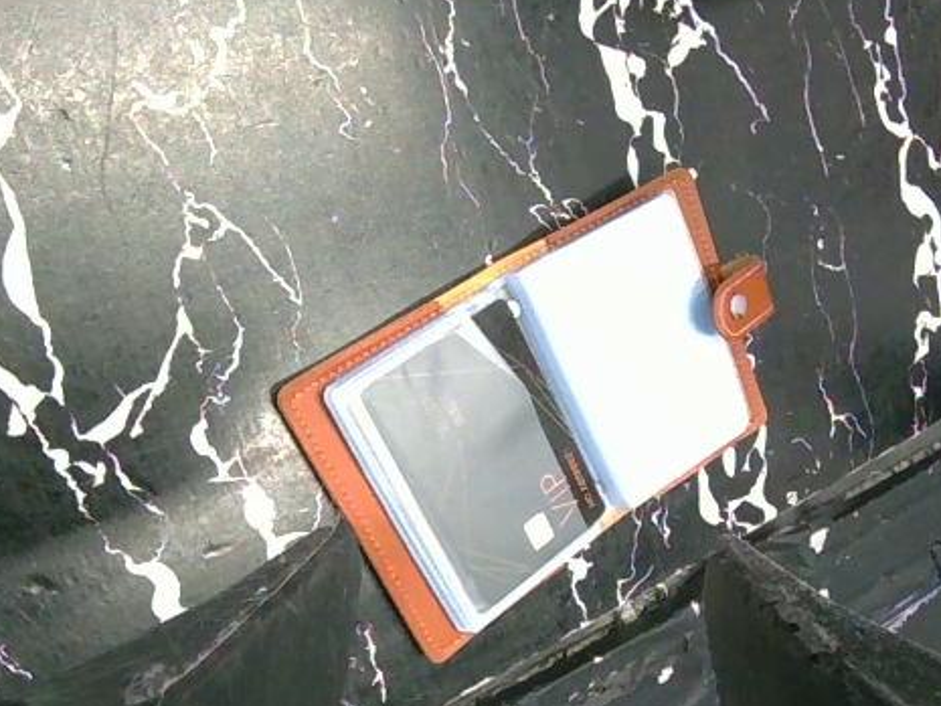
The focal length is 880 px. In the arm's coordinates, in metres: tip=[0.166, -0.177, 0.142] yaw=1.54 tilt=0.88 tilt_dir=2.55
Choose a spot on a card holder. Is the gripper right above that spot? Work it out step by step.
Card holder: at (630, 357)
Where the gripper would land: (300, 436)
Offset right in the image ~ 0.110 m
Offset up in the image ~ 0.019 m
Image right, in the arm's axes = (cos(yaw), sin(yaw)) = (cos(1.54), sin(1.54)) = (0.031, 1.000)
Image up, in the arm's axes = (-sin(yaw), cos(yaw)) = (-1.000, 0.031)
Move = offset right * image right + offset up * image up = 0.110 * (0.031, 1.000) + 0.019 * (-1.000, 0.031) = (-0.016, 0.111) m
Goal = tip + move = (0.166, -0.177) + (-0.016, 0.111) = (0.150, -0.066) m
Distance to move = sqrt((-0.016)**2 + 0.111**2) = 0.112 m
Lined up (within 0.02 m)? 0.112 >= 0.02, so no
